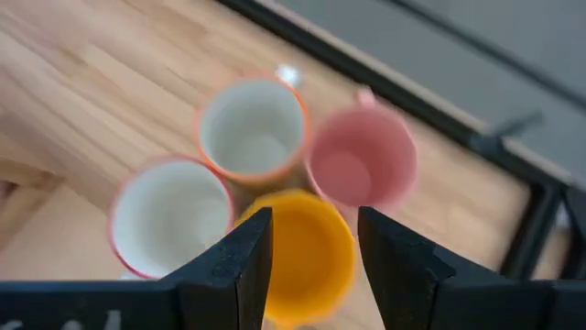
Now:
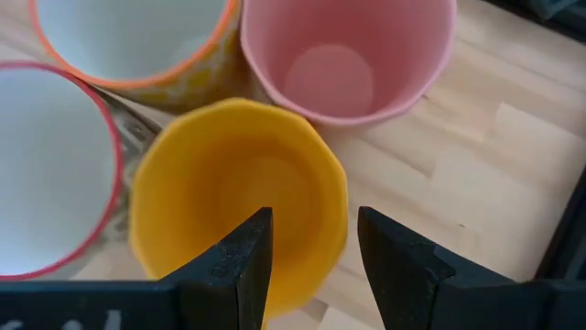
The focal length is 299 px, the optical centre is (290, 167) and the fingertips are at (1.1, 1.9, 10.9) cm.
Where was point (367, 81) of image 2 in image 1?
[366, 180]
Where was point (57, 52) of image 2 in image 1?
[205, 154]
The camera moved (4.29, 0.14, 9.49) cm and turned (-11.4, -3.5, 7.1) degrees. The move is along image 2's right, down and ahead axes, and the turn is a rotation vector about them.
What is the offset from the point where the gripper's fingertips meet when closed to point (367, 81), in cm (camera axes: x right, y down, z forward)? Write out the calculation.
Same point in image 1: (366, 180)
Lens distortion: small
Without the rotation = (366, 180) rotated by (11.4, 3.5, -7.1) degrees = (384, 109)
Shift in y = 109 - 81 = 28 px
Pixels from centre = 109 - 167 = -58 px
Depth = (focal length * move down - pixels from centre * move ahead) / shift = (299 * 0.14 - (-58) * 9.49) / 28 = (41.86 - (-550.42)) / 28 = 592.28 / 28 = 21.2 cm
Right of the camera = (x - centre x) * depth / focal length = (367 - 290) * 21.2 / 299 = 5.5 cm
Down from the camera = (y - centre y) * depth / focal length = (81 - 167) * 21.2 / 299 = -6.1 cm
From the fingertips = (right, down, depth) - fingertips = (5.5, -6.1, 21.2) - (1.1, 1.9, 10.9) = (4.4, -8.0, 10.3) cm
Between the fingers? no
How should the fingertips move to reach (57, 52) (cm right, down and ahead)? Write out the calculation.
Same point in image 1: (205, 154)
Lens distortion: small
Without the rotation = (205, 154) rotated by (11.4, 3.5, -7.1) degrees = (218, 104)
Shift in x = 218 - 57 = 161 px
Pixels from centre = 218 - 290 = -72 px
Depth = (focal length * move right - pixels from centre * move ahead) / shift = (299 * 4.29 - (-72) * 9.49) / 161 = (1282.71 - (-683.28)) / 161 = 1965.99 / 161 = 12.2 cm
Right of the camera: about -9.7 cm
Down from the camera: about -4.8 cm
From the fingertips = (right, down, depth) - fingertips = (-9.7, -4.8, 12.2) - (1.1, 1.9, 10.9) = (-10.8, -6.7, 1.3) cm
Between the fingers? no
